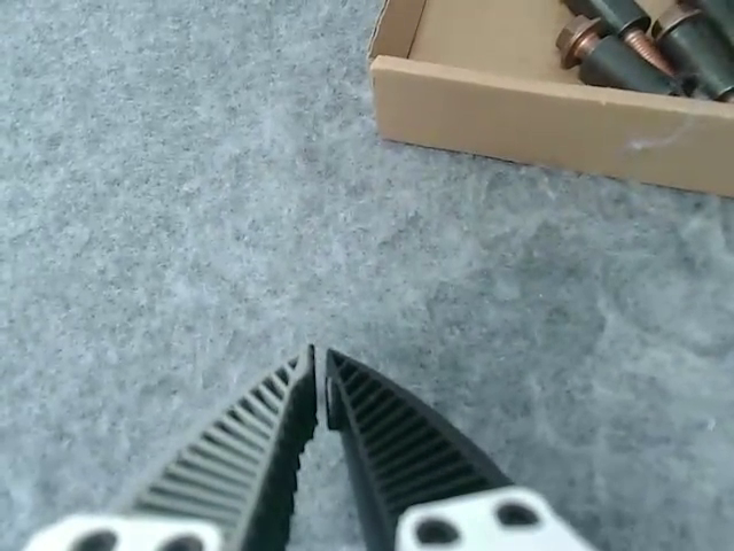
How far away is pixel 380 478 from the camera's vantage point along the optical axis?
85mm

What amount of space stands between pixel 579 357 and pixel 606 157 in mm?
69

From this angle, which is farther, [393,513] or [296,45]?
[296,45]

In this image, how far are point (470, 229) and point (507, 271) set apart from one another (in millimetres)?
21

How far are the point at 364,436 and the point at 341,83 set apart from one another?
16.8cm

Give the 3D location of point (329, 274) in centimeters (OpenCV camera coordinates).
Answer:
(-1.3, -0.1, 18.7)

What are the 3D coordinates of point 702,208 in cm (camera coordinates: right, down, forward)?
(11.9, -2.4, 18.4)

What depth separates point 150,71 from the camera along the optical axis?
0.232 m

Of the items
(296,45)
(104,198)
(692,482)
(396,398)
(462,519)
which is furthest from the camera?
(296,45)

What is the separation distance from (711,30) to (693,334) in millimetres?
114

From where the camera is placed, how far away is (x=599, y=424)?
0.527 feet

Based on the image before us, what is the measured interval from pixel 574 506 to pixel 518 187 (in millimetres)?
108

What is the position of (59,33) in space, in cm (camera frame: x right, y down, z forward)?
(-14.7, -11.7, 24.8)

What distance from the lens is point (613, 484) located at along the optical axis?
6.07 inches

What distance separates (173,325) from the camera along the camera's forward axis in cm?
18.6

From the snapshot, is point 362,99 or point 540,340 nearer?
point 540,340

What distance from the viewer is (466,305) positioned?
0.585 ft

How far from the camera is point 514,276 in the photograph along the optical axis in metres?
0.181

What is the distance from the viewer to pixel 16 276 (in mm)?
200

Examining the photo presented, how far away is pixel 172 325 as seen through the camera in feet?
0.610

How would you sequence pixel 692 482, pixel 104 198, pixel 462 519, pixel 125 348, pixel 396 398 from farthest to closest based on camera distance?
pixel 104 198 → pixel 125 348 → pixel 692 482 → pixel 396 398 → pixel 462 519

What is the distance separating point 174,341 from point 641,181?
176mm

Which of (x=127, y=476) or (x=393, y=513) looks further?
(x=127, y=476)
